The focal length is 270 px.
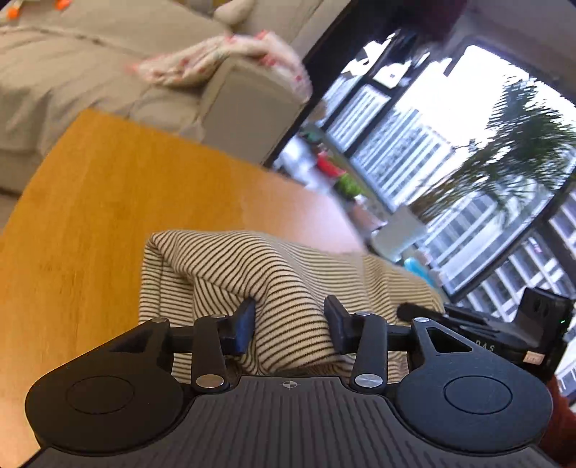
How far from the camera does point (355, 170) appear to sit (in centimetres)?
292.3

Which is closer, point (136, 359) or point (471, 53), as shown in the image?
point (136, 359)

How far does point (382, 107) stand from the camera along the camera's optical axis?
276.4 centimetres

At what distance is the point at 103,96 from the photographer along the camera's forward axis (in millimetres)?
493

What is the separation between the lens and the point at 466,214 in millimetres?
1918

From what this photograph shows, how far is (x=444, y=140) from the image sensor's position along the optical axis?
7.062 ft

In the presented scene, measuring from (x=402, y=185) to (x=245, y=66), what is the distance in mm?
2335

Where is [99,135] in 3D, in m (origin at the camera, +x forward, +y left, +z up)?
(0.283, 0.259, 0.141)

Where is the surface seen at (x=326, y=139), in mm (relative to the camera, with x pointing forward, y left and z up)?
(3338, -486, 1280)

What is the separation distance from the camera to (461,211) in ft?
6.419

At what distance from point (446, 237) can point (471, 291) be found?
1.733 feet

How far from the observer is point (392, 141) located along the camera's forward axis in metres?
2.648

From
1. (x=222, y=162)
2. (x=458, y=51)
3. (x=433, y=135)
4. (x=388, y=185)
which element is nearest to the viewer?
(x=222, y=162)

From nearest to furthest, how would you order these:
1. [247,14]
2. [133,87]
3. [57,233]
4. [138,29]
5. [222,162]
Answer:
[57,233] → [222,162] → [133,87] → [138,29] → [247,14]

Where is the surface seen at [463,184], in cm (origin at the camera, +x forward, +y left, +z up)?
(166.5, -128.9, 39.9)

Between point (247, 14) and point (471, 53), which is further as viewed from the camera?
point (471, 53)

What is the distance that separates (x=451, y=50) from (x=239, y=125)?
2146mm

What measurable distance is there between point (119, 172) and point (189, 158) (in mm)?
129

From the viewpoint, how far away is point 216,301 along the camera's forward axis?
0.143m

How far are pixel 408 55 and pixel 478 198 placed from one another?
158.9 centimetres

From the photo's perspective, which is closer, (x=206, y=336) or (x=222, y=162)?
(x=206, y=336)

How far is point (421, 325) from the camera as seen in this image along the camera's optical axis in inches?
3.48

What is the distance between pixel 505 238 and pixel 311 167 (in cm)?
191.7
